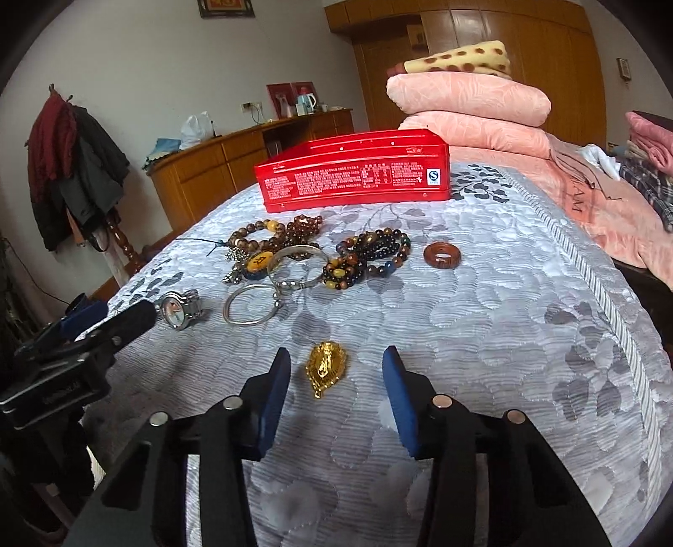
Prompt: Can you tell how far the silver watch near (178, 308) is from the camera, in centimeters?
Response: 17.1 cm

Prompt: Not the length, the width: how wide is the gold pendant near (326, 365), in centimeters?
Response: 2.3 cm

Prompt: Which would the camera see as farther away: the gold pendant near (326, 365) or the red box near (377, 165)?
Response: the red box

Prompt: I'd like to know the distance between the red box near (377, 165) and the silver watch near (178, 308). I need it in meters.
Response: 0.246 m

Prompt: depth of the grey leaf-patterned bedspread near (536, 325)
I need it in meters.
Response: 0.117 m

